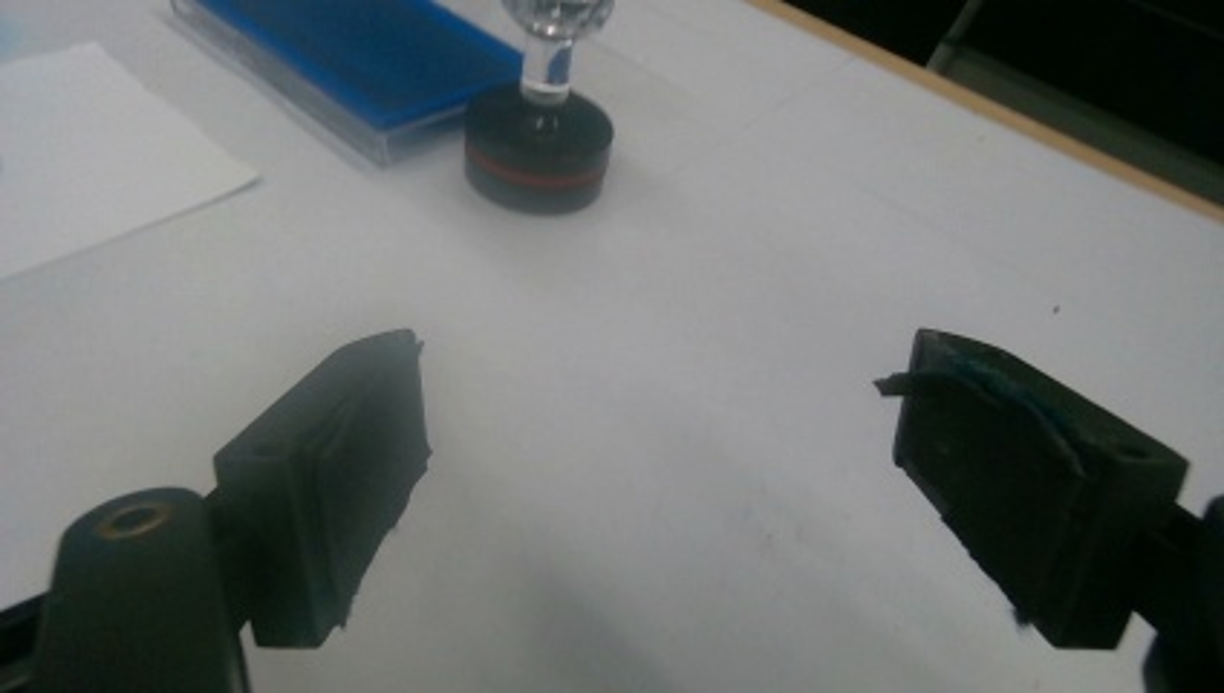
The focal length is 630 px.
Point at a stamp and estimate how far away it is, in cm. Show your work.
Position in the image: (538, 131)
Edge pixels: (469, 106), (596, 106)
Span in pixels = 596 - 469 = 127 px
True span ≈ 4.4 cm
Distance = focal length · true span / span in pixels = 630 · 4.4 / 127 = 21.8 cm
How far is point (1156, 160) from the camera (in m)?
1.305
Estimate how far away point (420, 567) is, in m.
0.135
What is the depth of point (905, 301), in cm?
23.3
